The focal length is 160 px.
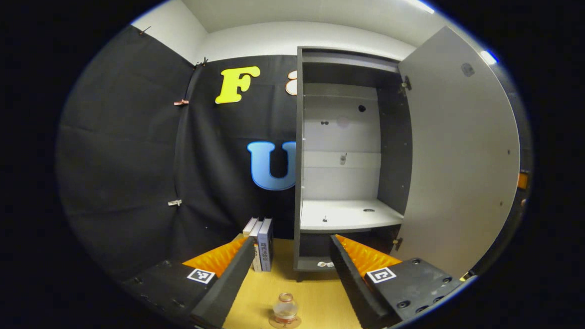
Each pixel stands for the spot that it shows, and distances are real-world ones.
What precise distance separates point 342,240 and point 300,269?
46.2 centimetres

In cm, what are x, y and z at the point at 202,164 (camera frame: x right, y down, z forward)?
(-56.1, 0.4, 88.0)

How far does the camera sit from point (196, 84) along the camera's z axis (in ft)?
2.79

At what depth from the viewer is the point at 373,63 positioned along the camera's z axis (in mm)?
385

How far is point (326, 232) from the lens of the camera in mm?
703

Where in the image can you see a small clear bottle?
(285, 309)

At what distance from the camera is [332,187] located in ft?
2.26

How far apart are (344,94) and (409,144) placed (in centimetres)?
41.1

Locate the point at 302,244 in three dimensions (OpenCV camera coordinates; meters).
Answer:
(0.044, 0.393, 0.610)

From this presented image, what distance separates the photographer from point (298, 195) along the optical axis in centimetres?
41.9

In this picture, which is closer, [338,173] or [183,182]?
[338,173]

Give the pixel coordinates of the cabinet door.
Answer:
[459,156]

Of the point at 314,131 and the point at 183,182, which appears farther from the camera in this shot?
the point at 183,182

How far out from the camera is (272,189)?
88.1cm

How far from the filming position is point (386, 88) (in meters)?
0.53

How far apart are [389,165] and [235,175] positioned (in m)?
0.80

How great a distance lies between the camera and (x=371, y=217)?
45.8cm

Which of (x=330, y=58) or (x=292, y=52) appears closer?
(x=330, y=58)

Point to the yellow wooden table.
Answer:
(317, 293)

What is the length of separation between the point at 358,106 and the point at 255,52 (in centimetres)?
87.7
